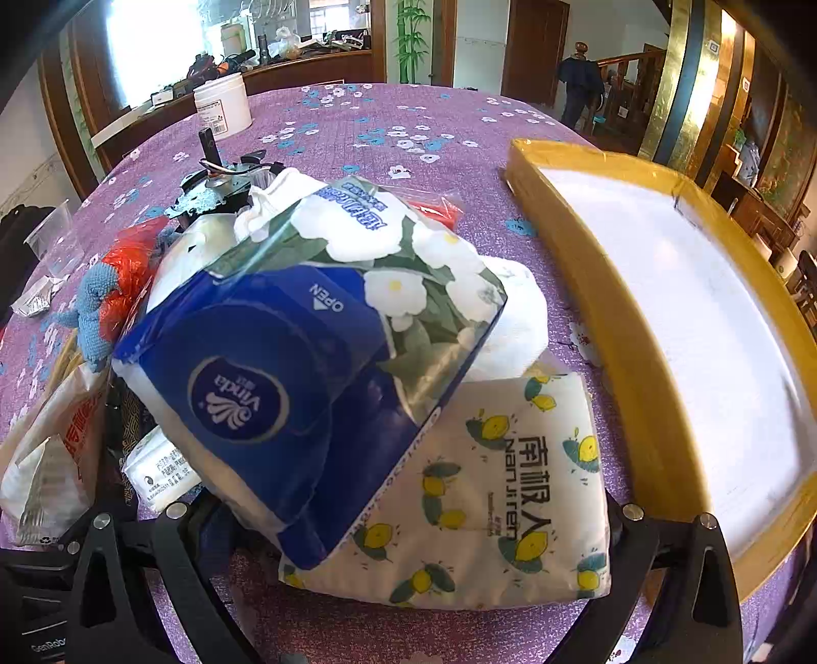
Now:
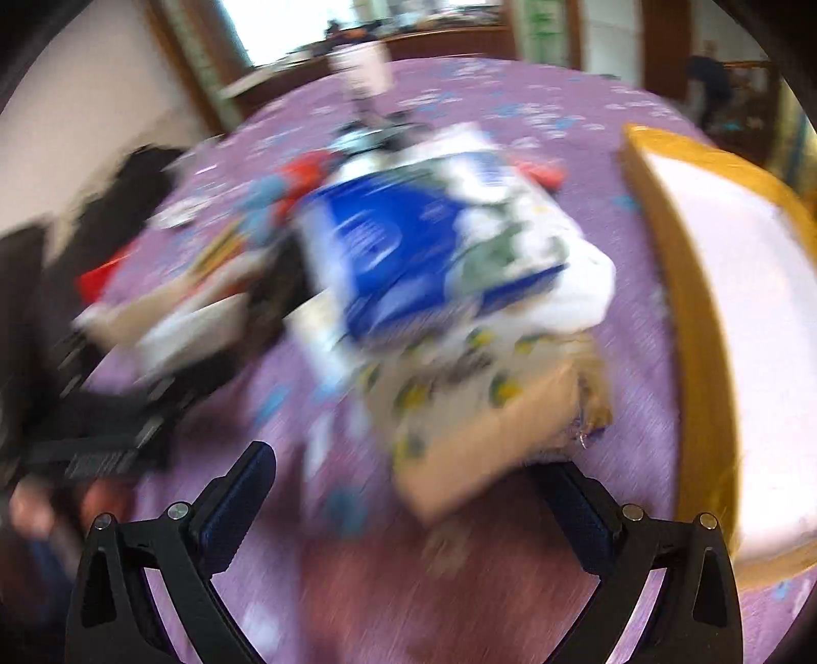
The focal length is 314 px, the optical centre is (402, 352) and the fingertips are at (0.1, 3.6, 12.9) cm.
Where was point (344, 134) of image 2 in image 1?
[188, 190]
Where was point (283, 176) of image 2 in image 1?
[113, 265]
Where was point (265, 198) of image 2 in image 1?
[94, 297]
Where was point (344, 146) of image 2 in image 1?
[186, 207]
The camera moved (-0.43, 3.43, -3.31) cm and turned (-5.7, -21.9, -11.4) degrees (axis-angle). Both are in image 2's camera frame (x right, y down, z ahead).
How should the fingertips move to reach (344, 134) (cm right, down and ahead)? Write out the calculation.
In image 1: (188, 190)
Lens distortion: too large to triangulate
Estimated depth ≈ 19.1 cm
Right of the camera ≈ -4.4 cm
Down from the camera ≈ -16.4 cm
Offset = (right, down, depth) - fingertips = (-4.4, -16.4, 19.1) - (0.1, 3.6, 12.9) = (-4.5, -20.0, 6.2) cm
If I closed now, would that point be between the fingertips? no
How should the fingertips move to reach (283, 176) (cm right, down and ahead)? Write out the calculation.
In image 1: (113, 265)
Lens distortion: large, but it mostly cancels out here
Without the rotation = (113, 265) rotated by (5.7, 21.9, 11.4) degrees = (297, 217)
Shift in y = 217 - 176 = 41 px
Pixels from centre = 217 - 352 = -135 px
Depth = (focal length * move down - pixels from centre * move ahead) / shift = (314 * 3.43 - (-135) * (-3.31)) / 41 = (1077.02 - 446.85) / 41 = 630.17 / 41 = 15.4 cm
Right of the camera ≈ -7.0 cm
Down from the camera ≈ -10.3 cm
Offset = (right, down, depth) - fingertips = (-7.0, -10.3, 15.4) - (0.1, 3.6, 12.9) = (-7.1, -13.9, 2.5) cm
If I closed now, would that point be between the fingertips? no
